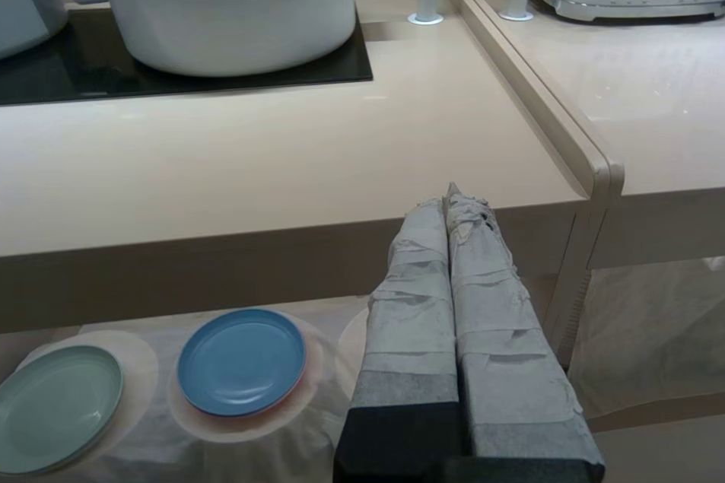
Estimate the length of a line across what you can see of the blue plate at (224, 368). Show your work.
Physical size ≈ 19.0 cm
Endpoints: (180, 383), (303, 342)
Size in the image = √((303 - 180)² + (383 - 342)²) = 130 px
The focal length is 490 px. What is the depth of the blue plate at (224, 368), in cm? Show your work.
Depth = focal length × physical size / size in the image = 490 × 19.0 / 130 = 71.6 cm
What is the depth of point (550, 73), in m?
0.625
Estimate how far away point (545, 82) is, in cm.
54.9
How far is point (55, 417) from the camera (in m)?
0.709
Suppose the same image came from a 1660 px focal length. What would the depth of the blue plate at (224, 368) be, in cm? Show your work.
Depth = focal length × physical size / size in the image = 1660 × 19.0 / 130 = 242.6 cm
